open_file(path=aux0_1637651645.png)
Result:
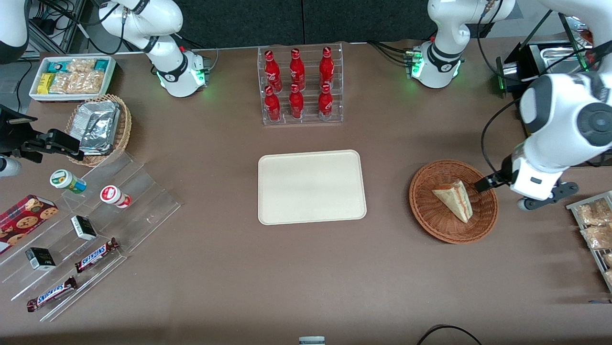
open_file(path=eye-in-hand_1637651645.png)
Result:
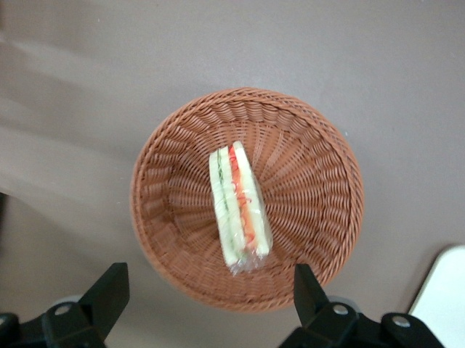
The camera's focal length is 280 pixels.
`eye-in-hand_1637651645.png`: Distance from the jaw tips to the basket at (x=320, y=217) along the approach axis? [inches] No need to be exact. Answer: 9 inches.
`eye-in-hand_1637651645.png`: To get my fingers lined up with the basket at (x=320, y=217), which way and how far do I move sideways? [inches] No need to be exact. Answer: 5 inches to the right.
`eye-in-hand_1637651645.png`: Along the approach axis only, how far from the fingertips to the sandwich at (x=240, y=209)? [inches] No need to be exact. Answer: 6 inches.
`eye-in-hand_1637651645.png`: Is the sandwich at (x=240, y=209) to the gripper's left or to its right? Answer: Right.
